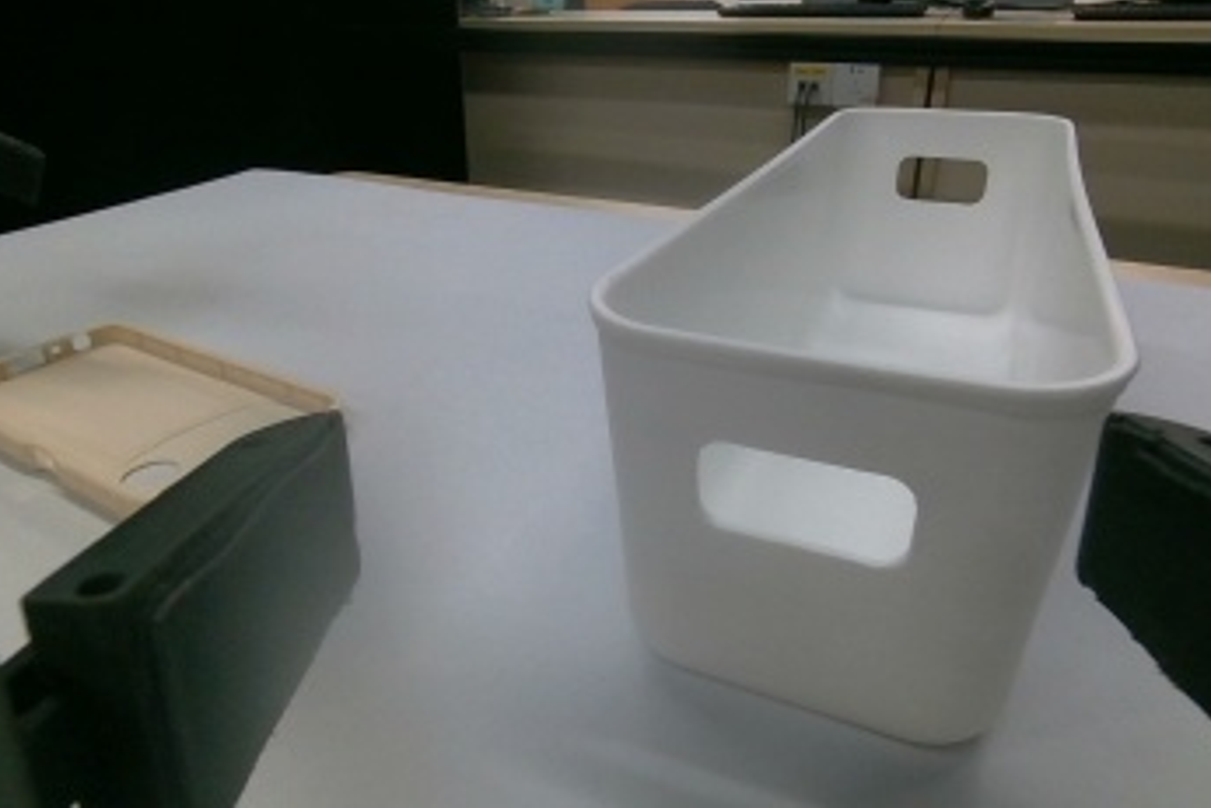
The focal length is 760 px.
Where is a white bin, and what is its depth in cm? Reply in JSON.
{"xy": [817, 390], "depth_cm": 12.7}
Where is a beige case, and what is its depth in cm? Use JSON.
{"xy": [96, 404], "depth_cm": 31.1}
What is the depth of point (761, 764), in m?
0.166
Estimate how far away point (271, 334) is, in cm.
37.5
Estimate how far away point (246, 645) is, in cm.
6.5
